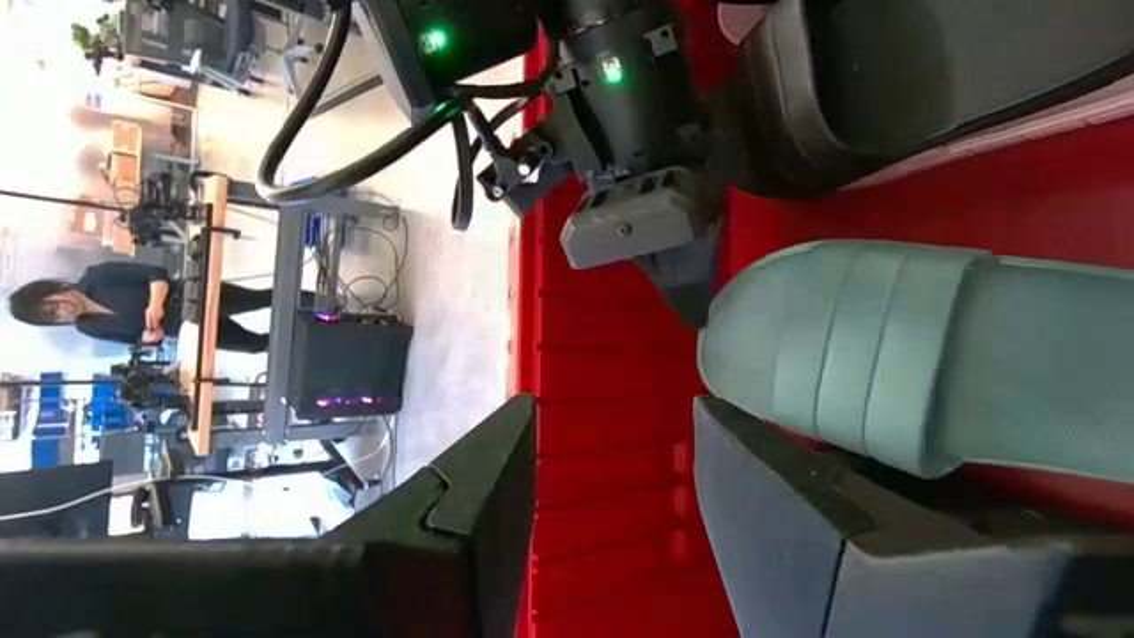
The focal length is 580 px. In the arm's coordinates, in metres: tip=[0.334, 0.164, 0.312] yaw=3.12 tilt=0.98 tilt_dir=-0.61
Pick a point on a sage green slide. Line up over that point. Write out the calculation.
Sage green slide: at (947, 362)
Where the gripper would land: (976, 409)
Offset right in the image: about -0.006 m
Offset up in the image: about 0.020 m
Image right, in the arm's axes = (cos(yaw), sin(yaw)) = (cos(3.12), sin(3.12)) = (-1.000, 0.022)
Image up, in the arm's axes = (-sin(yaw), cos(yaw)) = (-0.022, -1.000)
Move = offset right * image right + offset up * image up = -0.006 * (-1.000, 0.022) + 0.020 * (-0.022, -1.000) = (0.006, -0.020) m
Goal = tip + move = (0.334, 0.164) + (0.006, -0.020) = (0.340, 0.144) m
Distance to move = sqrt(0.006^2 + (-0.020)^2) = 0.021 m
Lined up already (within 0.02 m)? 0.021 >= 0.02, so no
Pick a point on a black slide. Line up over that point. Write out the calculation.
Black slide: at (872, 78)
Where the gripper would land: (976, 409)
Offset right in the image: about -0.038 m
Offset up in the image: about 0.170 m
Image right, in the arm's axes = (cos(yaw), sin(yaw)) = (cos(3.12), sin(3.12)) = (-1.000, 0.022)
Image up, in the arm's axes = (-sin(yaw), cos(yaw)) = (-0.022, -1.000)
Move = offset right * image right + offset up * image up = -0.038 * (-1.000, 0.022) + 0.170 * (-0.022, -1.000) = (0.034, -0.171) m
Goal = tip + move = (0.334, 0.164) + (0.034, -0.171) = (0.368, -0.007) m
Distance to move = sqrt(0.034^2 + (-0.171)^2) = 0.174 m
Lined up already (within 0.02 m)? 0.174 >= 0.02, so no
